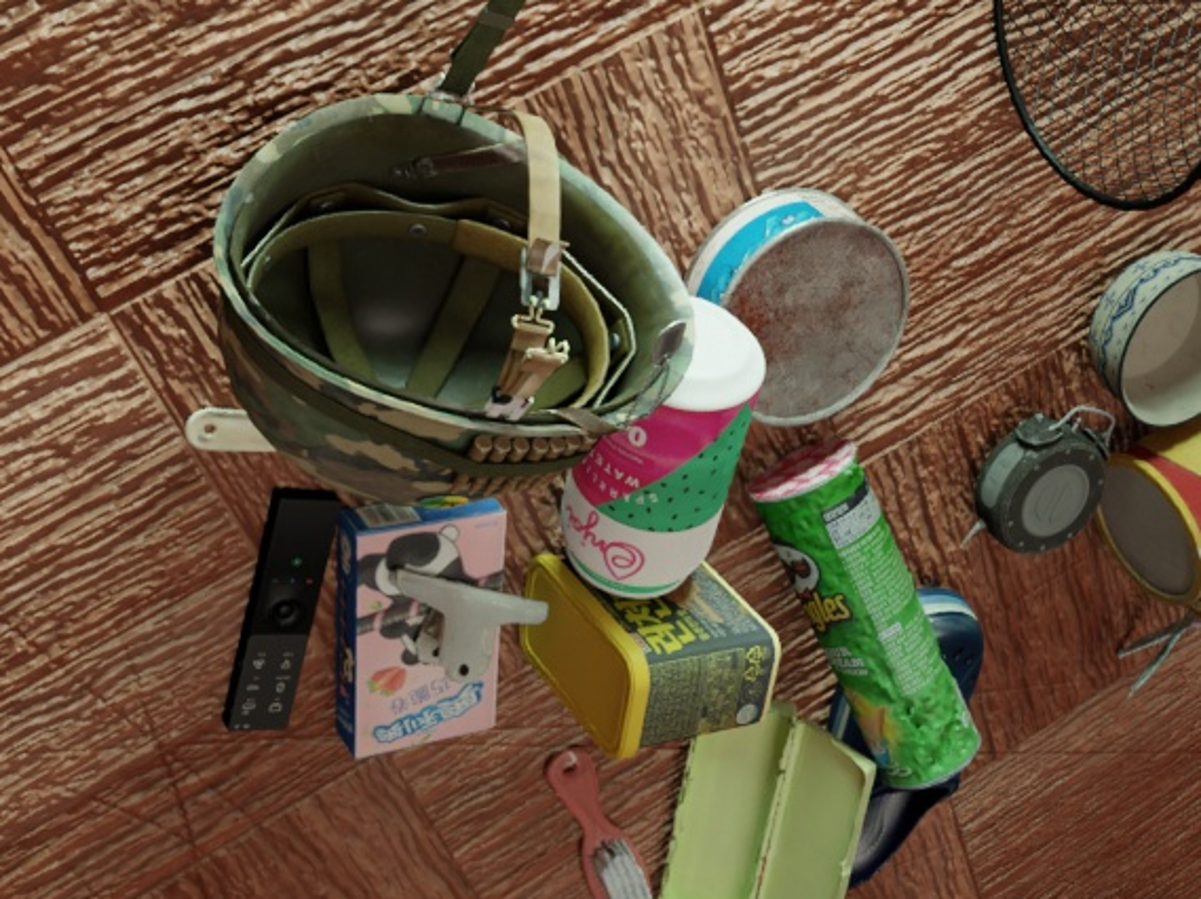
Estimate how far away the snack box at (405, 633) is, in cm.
109.7
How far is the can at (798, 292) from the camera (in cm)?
111.1
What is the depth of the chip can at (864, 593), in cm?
121.1
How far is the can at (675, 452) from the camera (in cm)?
106.6
